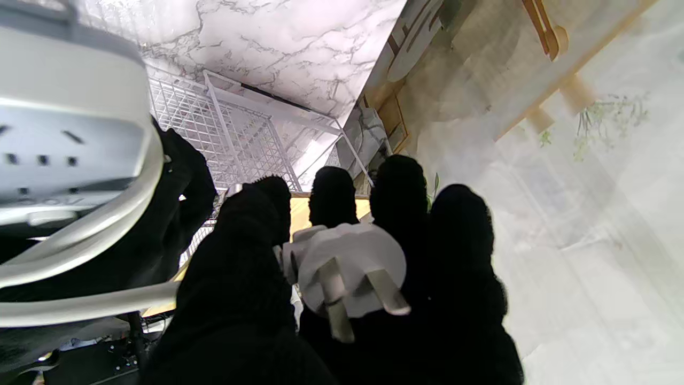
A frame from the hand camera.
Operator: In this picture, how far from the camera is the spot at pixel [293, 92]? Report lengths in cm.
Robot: ~43.8 centimeters
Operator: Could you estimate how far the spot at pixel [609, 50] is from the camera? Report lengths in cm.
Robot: ~37.5 centimeters
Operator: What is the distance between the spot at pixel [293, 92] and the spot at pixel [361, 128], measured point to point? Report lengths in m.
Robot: ~0.568 meters
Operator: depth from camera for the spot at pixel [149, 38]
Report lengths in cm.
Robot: ~29.2 centimeters
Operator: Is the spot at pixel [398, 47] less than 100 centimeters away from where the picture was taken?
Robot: yes
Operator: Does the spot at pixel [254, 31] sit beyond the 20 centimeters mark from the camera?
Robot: yes
